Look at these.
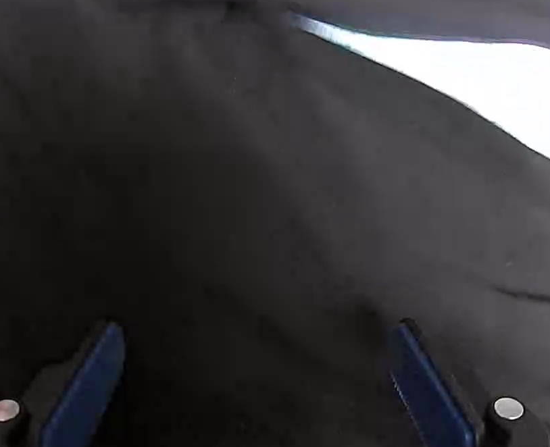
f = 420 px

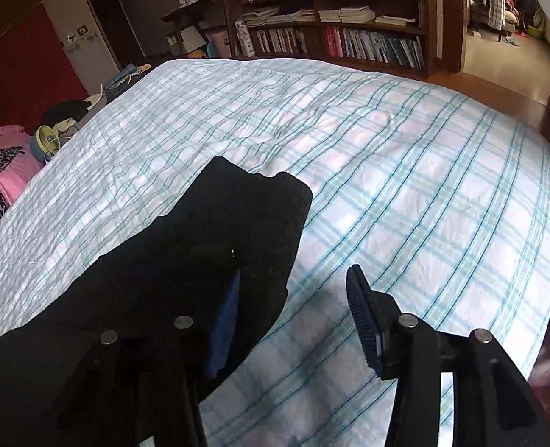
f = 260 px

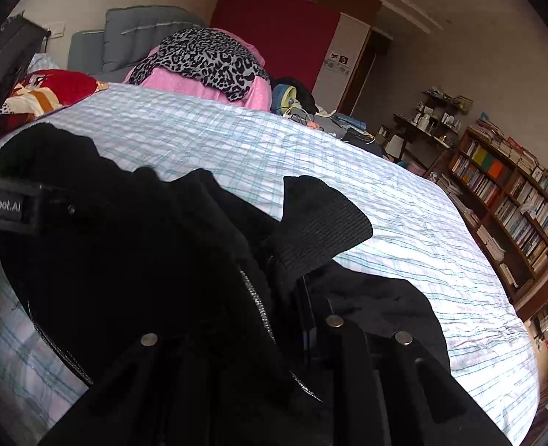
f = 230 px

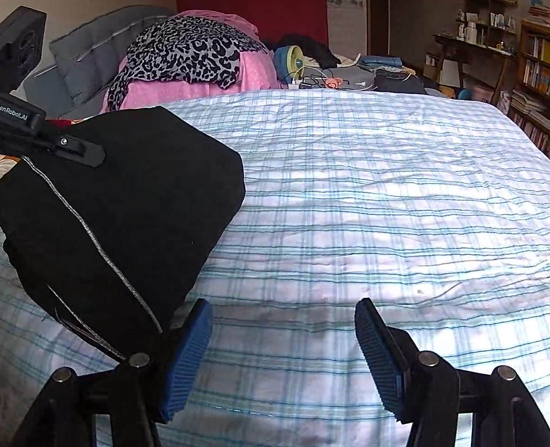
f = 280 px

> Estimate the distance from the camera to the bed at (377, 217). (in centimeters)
32.1
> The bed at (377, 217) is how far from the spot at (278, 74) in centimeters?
134.6
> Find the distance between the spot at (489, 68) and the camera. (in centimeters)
195.4
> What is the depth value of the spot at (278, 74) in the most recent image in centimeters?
139.5
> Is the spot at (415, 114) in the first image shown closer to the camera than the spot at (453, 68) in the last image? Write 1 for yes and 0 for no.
1
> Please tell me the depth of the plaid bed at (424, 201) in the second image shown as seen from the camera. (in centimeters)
14.7
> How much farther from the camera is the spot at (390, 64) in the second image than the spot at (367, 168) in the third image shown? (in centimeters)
88.5
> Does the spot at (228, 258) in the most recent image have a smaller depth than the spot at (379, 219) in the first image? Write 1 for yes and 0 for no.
0
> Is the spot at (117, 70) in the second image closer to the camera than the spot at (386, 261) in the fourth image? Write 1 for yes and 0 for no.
0
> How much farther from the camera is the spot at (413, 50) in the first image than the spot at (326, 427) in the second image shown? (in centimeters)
11.5
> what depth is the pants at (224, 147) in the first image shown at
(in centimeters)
15.8
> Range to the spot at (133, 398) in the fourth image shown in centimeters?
5.5
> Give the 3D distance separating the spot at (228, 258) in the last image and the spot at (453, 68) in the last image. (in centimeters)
366.5
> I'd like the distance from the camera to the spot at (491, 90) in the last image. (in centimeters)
193.6
